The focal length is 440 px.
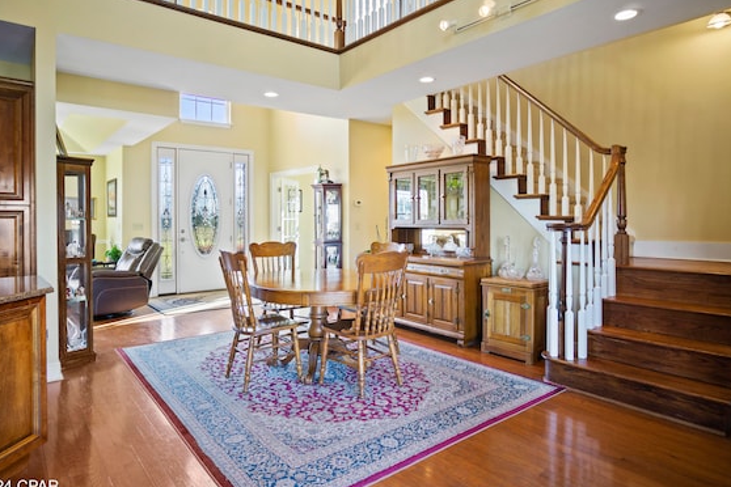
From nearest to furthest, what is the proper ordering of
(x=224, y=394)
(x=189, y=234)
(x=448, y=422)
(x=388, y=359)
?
(x=448, y=422)
(x=224, y=394)
(x=388, y=359)
(x=189, y=234)

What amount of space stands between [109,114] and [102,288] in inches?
82.4

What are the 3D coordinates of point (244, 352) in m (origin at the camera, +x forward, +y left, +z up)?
(4.18, 1.12, -1.01)

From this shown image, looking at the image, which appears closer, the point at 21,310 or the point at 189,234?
the point at 21,310

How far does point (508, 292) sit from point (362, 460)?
2.21 metres

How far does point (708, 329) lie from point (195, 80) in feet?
16.2

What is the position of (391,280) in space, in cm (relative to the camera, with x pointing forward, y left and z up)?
(318, -19, -27)

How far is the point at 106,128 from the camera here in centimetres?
646

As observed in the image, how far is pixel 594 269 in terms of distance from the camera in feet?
11.8

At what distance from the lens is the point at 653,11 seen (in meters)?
2.92

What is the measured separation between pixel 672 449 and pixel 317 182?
209 inches

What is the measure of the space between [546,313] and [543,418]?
111cm

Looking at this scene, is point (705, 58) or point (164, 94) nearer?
point (705, 58)

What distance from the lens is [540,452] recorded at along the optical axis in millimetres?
2348

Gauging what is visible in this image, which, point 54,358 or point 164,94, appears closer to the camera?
point 54,358

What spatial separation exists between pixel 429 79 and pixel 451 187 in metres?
1.15

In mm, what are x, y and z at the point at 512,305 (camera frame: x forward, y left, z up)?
(3926, -1321, -554)

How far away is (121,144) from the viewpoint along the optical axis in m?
7.16

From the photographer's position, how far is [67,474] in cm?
225

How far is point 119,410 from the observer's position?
300 centimetres

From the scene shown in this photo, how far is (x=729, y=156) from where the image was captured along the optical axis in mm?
3973

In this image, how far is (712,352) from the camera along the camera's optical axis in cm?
274

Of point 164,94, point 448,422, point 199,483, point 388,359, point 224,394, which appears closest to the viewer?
point 199,483
